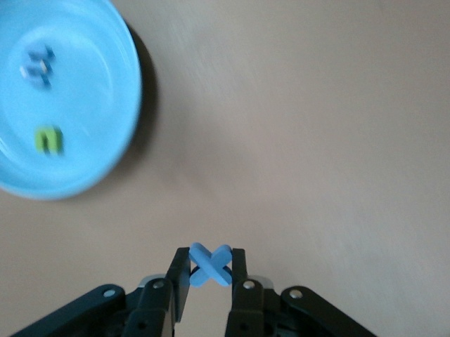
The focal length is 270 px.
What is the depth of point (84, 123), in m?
0.259
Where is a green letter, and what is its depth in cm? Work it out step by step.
Location: (48, 140)
Opposite edges: (34, 140), (62, 140)
Apparent span = 62 - 34 = 28 px
Physical span ~ 2.6 cm
Depth = focal length * physical span / apparent span = 270 * 2.6 / 28 = 25.1 cm
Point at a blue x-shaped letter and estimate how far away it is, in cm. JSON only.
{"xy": [210, 265], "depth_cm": 14.5}
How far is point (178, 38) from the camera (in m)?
0.246
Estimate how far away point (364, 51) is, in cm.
22.7
